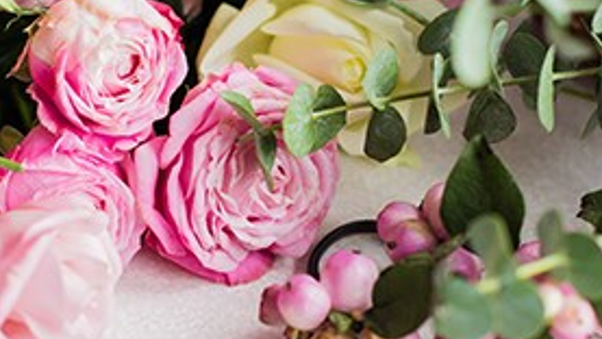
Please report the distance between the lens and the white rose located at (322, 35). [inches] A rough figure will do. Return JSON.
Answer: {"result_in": 28}
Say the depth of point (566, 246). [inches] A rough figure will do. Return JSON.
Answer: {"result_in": 23}
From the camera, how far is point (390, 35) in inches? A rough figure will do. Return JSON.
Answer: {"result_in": 28}
